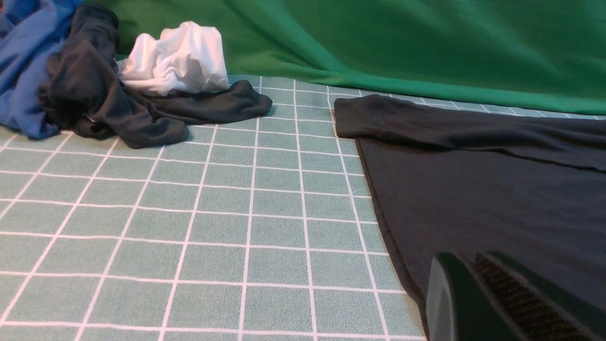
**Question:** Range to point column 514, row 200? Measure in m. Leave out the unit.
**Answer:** 0.432

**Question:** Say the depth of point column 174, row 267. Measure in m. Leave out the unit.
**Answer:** 0.307

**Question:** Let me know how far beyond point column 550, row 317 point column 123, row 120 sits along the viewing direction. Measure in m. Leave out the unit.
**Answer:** 0.337

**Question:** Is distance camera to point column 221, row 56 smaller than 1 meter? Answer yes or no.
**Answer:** yes

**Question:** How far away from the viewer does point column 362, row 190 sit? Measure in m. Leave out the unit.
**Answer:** 0.422

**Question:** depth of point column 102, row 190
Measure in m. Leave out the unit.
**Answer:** 0.370

